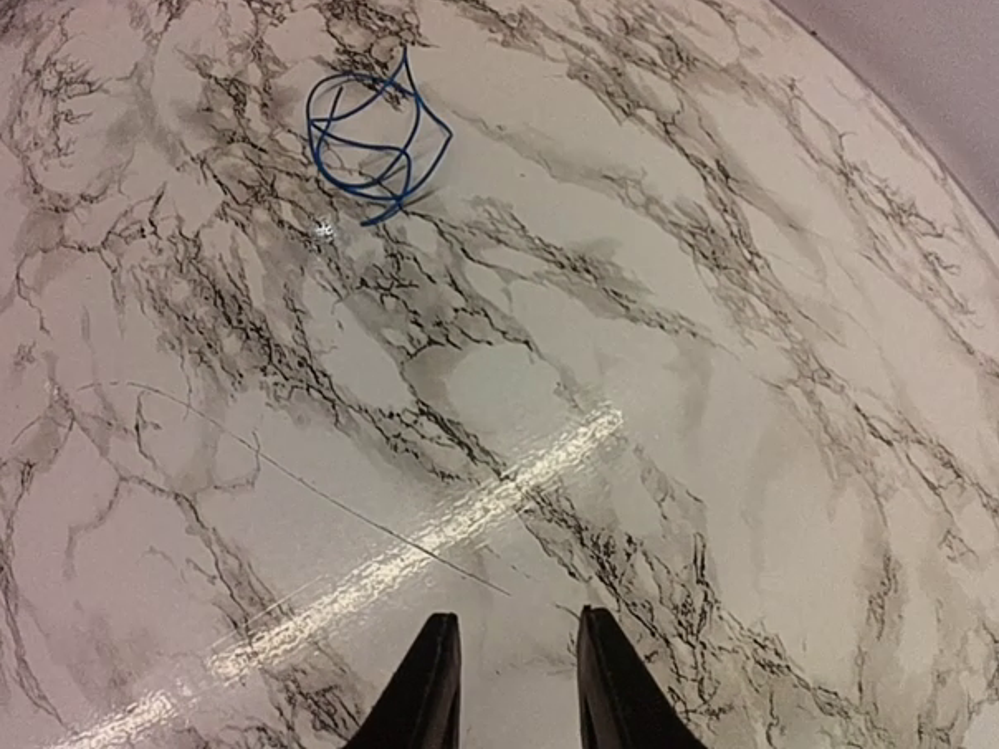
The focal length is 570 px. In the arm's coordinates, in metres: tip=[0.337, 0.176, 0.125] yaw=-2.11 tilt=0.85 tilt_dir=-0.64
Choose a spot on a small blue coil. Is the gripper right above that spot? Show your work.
Small blue coil: pixel (394, 199)
Going straight down, the gripper lands at: (483, 603)
Error right in the picture: about -0.044 m
Error up in the picture: about 0.173 m
Picture right, in the arm's axes = (cos(yaw), sin(yaw)) = (cos(-2.11), sin(-2.11)) = (-0.513, -0.858)
Picture up, in the arm's axes = (-sin(yaw), cos(yaw)) = (0.858, -0.513)
Move = error right * picture right + error up * picture up = -0.044 * (-0.513, -0.858) + 0.173 * (0.858, -0.513) = (0.171, -0.051) m
Goal = tip + move = (0.337, 0.176) + (0.171, -0.051) = (0.508, 0.125) m
Distance to move = sqrt(0.171^2 + (-0.051)^2) = 0.178 m
Lined up (within 0.02 m)? 0.178 >= 0.02, so no
